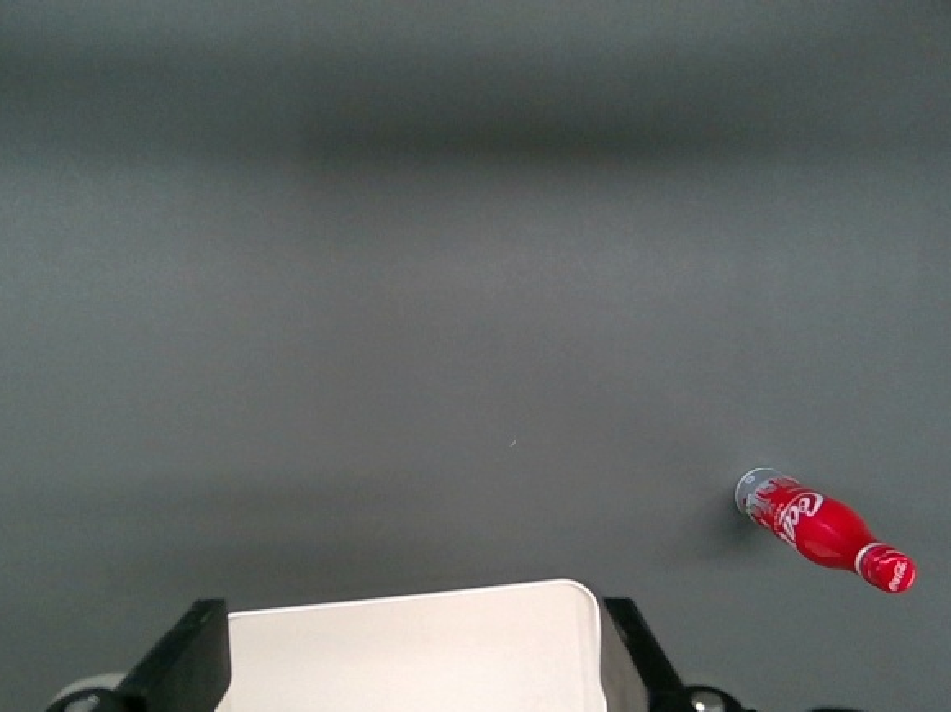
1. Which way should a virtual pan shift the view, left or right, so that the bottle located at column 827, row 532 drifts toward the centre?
Right.
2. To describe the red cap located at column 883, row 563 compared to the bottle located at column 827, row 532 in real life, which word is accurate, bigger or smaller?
Smaller.
